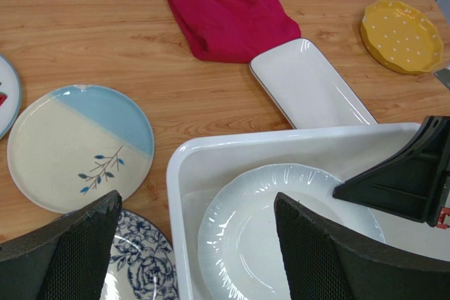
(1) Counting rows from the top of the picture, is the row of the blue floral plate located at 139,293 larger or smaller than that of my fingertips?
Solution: larger
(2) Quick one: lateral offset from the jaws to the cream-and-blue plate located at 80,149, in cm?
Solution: 17.8 centimeters left
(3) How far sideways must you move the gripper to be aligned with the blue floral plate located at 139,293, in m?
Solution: 0.077 meters left
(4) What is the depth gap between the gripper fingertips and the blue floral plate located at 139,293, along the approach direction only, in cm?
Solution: about 2.8 centimeters
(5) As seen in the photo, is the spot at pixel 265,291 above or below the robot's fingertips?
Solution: below
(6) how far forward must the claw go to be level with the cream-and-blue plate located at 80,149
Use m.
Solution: about 0.210 meters
